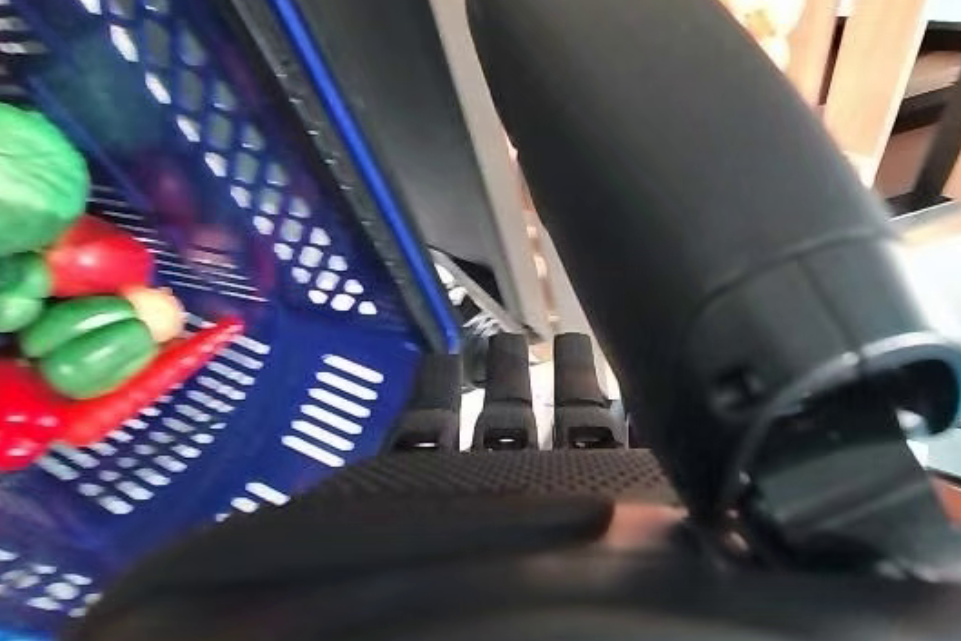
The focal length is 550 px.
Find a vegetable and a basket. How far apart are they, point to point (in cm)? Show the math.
Vegetable: at (39, 175), depth ≈ 34.7 cm
Basket: at (257, 197), depth ≈ 37.3 cm
Gap in the image plane ≈ 12.5 cm
Depth gap = 37.3 - 34.7 = 2.6 cm
Straight-line distance = sqrt(gap in the image plane^2 + depth gap^2) = sqrt(12.5^2 + 2.6^2) = 12.8 cm
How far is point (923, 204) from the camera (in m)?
0.55
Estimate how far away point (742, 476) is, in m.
0.06
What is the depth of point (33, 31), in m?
0.31
